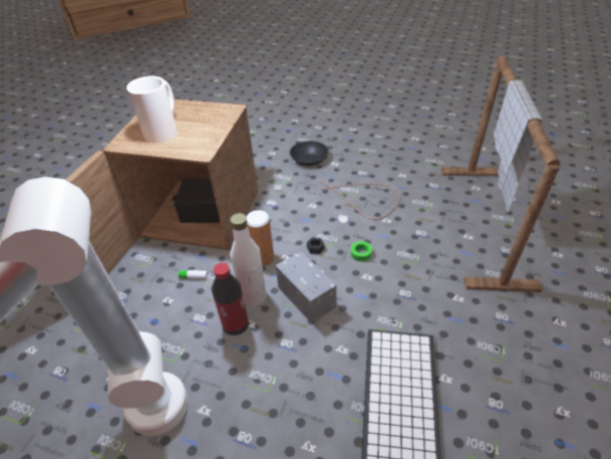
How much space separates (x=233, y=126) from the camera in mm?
1044

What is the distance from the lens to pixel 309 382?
0.847 meters

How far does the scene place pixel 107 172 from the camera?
101.0 cm

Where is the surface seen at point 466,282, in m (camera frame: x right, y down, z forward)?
(0.357, 0.119, 1.001)

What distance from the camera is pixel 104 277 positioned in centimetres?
57.7

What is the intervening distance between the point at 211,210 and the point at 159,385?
544 millimetres

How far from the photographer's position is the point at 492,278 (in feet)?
3.294

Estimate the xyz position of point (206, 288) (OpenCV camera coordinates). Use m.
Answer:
(-0.229, 0.137, 1.029)

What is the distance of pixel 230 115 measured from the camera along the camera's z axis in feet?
3.546

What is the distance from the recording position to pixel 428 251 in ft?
3.573

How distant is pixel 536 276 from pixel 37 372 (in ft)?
3.550

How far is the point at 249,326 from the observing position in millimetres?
947

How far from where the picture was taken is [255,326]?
37.24 inches

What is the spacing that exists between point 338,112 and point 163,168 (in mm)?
661

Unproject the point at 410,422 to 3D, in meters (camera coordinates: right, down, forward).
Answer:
(0.183, 0.335, 0.766)
